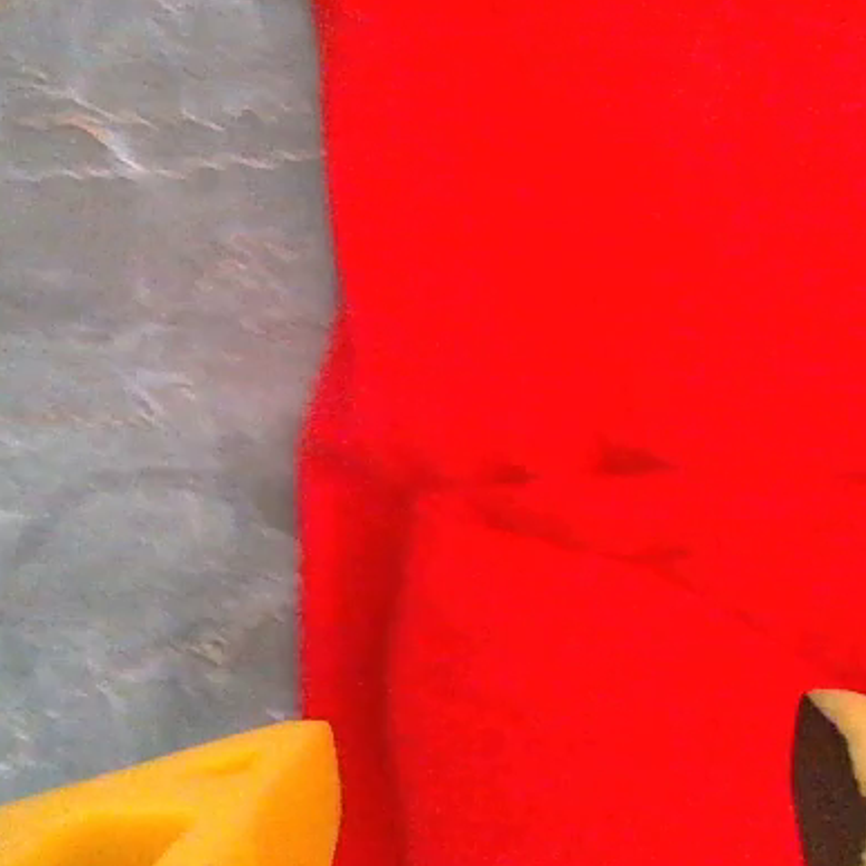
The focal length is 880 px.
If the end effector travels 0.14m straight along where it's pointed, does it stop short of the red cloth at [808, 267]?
no
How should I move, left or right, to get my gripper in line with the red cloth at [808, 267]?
right
